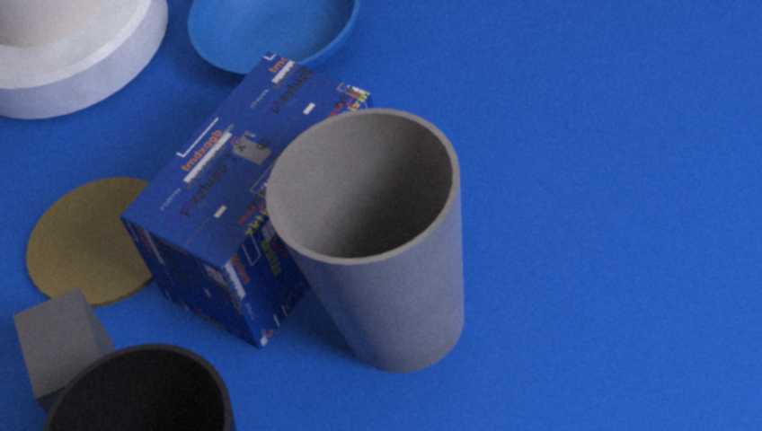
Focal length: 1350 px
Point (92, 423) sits 60.3 cm from the camera.
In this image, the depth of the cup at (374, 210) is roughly 65.0 cm.
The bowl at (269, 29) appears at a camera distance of 80.6 cm.
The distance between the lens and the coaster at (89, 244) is 73.1 cm.
